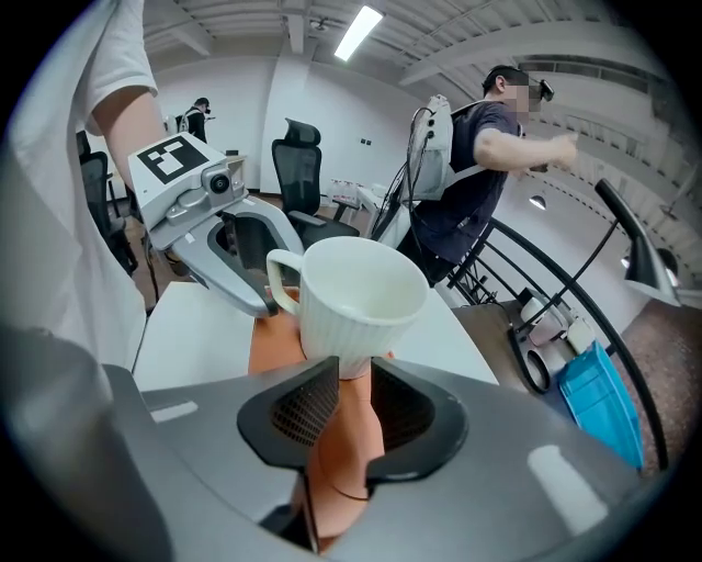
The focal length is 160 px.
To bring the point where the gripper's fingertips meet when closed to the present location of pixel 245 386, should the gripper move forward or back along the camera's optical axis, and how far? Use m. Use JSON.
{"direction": "back", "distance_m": 0.049}

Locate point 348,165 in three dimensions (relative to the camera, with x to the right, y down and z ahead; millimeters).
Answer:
(-71, -2257, 3005)

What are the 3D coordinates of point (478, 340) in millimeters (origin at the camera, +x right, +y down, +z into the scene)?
(283, 144, 303)

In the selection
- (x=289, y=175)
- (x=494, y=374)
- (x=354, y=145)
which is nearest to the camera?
(x=494, y=374)

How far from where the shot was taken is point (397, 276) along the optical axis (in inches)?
5.43

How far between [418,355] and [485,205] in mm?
628

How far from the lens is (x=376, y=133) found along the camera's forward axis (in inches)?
106.74

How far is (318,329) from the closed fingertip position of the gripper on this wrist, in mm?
23

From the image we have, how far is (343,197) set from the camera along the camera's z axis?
10.511 ft

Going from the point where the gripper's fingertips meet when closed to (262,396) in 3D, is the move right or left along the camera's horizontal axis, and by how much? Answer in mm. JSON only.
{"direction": "left", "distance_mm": 28}

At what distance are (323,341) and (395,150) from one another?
411.9 cm

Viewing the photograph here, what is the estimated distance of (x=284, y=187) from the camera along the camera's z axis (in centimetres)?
98.2

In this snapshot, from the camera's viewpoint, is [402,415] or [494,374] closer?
[402,415]

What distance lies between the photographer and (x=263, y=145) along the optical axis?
2.272 metres

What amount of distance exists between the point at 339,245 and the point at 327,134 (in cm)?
357.5

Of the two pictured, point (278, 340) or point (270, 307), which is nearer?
point (270, 307)

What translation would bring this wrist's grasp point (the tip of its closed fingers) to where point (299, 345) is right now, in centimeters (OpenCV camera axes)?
(-4.2, 1.2, 3.9)

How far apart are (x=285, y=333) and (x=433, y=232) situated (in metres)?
0.666

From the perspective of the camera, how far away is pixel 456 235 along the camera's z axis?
0.599m

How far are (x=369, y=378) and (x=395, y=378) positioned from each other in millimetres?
69

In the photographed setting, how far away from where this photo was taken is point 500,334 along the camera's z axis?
338 mm

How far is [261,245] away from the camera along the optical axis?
0.518 ft

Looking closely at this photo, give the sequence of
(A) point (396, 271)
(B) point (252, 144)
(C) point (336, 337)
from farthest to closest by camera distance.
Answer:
(B) point (252, 144) > (A) point (396, 271) > (C) point (336, 337)

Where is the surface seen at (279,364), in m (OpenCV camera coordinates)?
(-0.062, 0.076, 0.126)

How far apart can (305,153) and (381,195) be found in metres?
0.671

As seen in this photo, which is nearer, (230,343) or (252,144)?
(230,343)

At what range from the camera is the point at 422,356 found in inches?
9.71
